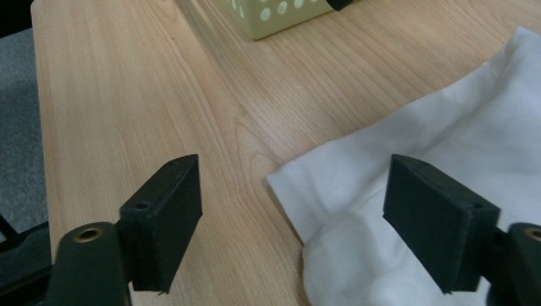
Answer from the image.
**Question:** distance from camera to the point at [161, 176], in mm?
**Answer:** 84 mm

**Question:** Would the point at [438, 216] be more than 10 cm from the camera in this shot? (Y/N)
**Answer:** N

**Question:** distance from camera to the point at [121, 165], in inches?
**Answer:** 7.1 in

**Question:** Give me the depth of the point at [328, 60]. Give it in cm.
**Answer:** 21.5 cm

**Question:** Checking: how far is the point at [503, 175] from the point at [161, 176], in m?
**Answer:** 0.180 m

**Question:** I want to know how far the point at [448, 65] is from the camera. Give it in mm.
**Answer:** 203 mm

